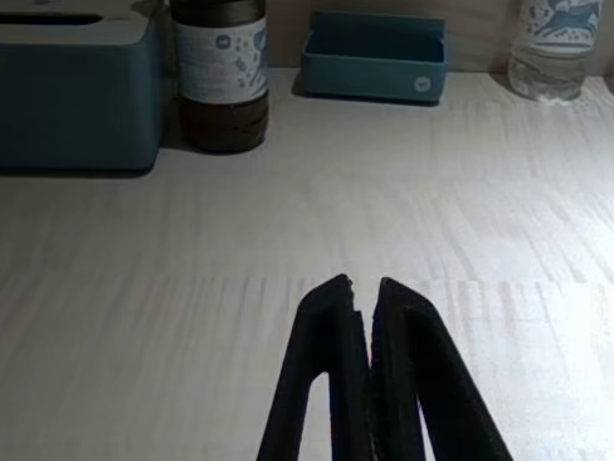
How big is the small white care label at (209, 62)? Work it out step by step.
Physical size ≈ 6.0 cm
Edges: (178, 64), (266, 60)
Apparent size = √((266 - 178)² + (64 - 60)²) = 88 px
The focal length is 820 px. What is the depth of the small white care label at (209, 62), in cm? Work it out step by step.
Depth = focal length × physical size / apparent size = 820 × 6.0 / 88 = 55.9 cm
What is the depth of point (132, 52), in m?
0.506
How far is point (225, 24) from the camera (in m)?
0.530
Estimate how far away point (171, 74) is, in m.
0.584
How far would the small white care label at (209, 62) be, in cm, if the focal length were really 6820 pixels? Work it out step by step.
Depth = focal length × physical size / apparent size = 6820 × 6.0 / 88 = 465.0 cm
